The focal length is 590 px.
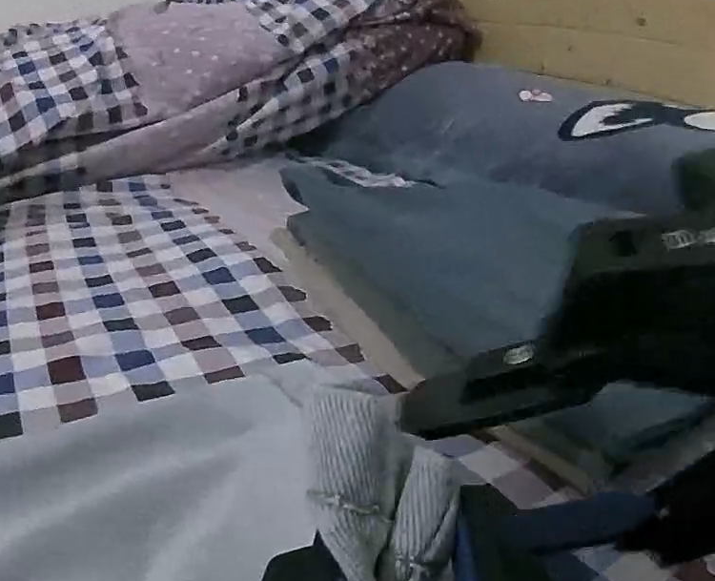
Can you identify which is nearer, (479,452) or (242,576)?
(242,576)

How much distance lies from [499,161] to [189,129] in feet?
1.472

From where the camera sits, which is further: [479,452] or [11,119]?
[11,119]

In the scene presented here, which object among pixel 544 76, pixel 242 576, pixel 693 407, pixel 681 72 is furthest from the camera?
pixel 544 76

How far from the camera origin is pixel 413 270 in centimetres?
35.7

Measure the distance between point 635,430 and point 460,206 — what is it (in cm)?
29.9

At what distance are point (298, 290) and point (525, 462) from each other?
0.268 metres

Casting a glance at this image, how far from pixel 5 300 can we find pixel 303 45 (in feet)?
2.127

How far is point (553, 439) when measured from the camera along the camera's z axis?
0.261 m

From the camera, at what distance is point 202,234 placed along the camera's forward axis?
0.586 metres

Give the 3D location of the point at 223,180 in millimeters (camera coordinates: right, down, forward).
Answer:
(-194, -161, 828)

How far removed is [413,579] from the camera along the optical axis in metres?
0.100

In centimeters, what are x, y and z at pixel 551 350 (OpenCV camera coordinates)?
(4.7, 1.4, 13.5)

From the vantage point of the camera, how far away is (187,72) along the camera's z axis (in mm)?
805

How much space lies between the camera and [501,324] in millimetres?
308

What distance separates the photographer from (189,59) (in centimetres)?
80.7

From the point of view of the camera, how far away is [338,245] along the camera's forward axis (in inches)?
16.28

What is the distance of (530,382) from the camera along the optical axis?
0.142m

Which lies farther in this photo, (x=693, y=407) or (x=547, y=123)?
(x=547, y=123)

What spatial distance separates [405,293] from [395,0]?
2.650ft

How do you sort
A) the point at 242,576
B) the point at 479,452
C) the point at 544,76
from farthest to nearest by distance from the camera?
the point at 544,76
the point at 479,452
the point at 242,576

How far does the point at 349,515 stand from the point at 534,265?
1.065 feet

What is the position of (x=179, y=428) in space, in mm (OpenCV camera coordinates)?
(-80, 60, 248)
